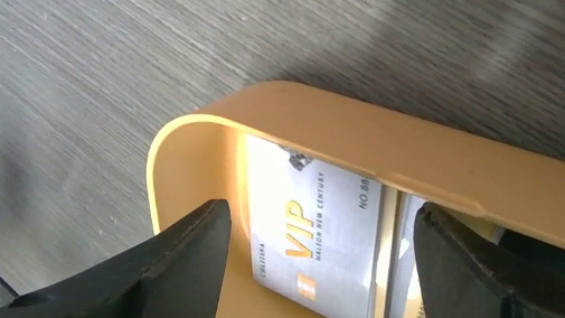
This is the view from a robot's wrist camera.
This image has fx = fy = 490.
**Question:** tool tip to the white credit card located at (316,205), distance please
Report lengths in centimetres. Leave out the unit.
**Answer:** 1.8

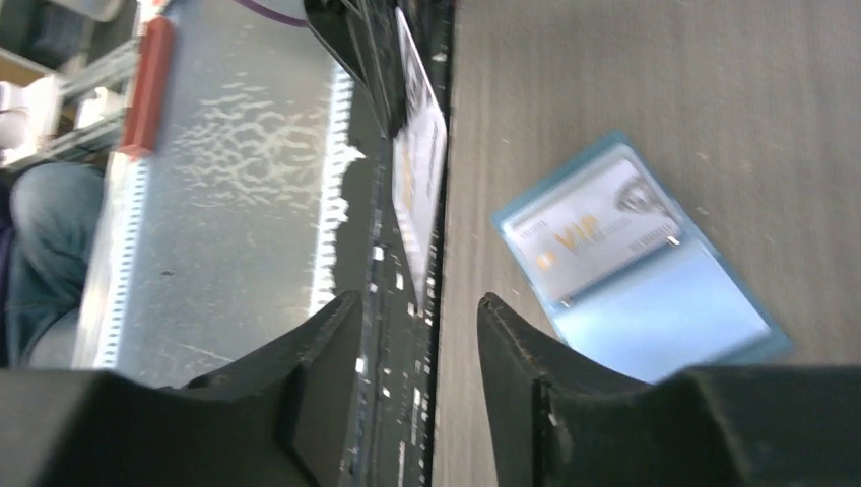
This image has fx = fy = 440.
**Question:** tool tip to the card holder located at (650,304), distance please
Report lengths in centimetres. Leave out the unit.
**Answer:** 17.1

